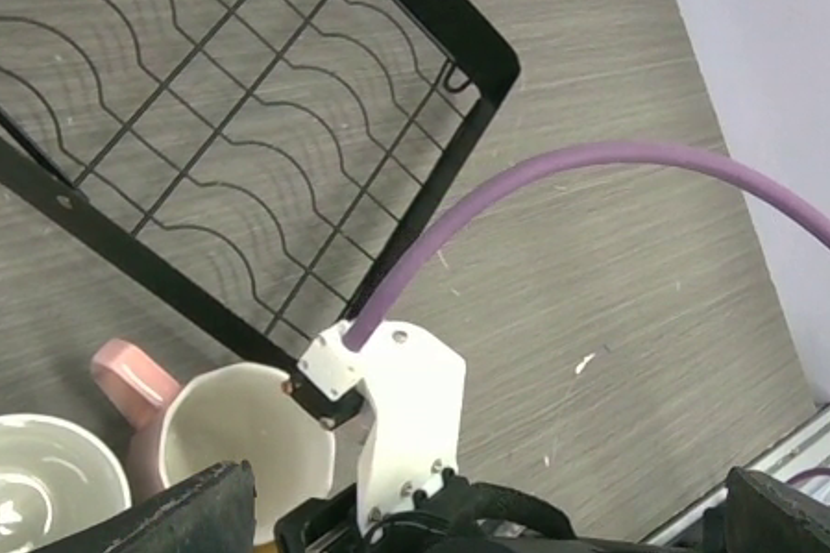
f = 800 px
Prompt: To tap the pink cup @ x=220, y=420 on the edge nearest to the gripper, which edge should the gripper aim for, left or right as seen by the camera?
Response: Right

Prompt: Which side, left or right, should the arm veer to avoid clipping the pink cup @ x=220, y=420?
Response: Right

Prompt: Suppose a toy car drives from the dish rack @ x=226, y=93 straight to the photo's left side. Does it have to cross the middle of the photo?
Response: No

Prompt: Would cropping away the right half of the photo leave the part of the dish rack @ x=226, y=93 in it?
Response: Yes

